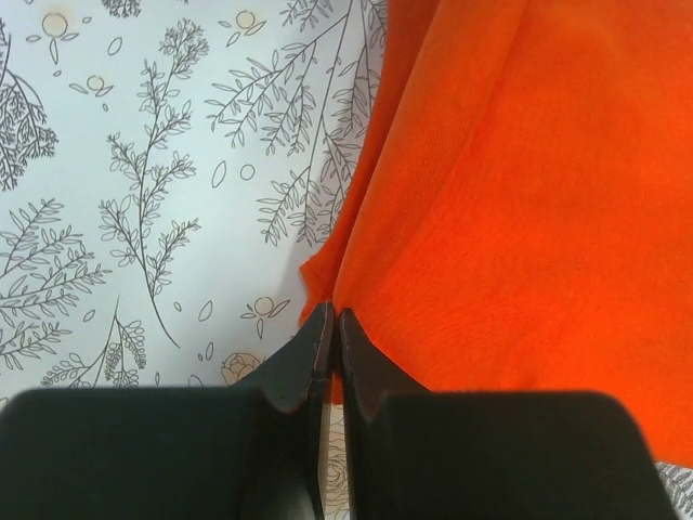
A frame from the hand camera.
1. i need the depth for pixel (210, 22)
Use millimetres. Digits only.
170
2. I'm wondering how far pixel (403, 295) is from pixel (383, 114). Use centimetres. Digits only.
7.5
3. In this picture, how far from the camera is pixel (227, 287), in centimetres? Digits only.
17.4
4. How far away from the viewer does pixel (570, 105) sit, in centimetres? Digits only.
18.1
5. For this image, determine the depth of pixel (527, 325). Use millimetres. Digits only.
183
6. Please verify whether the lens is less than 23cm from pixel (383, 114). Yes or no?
Yes
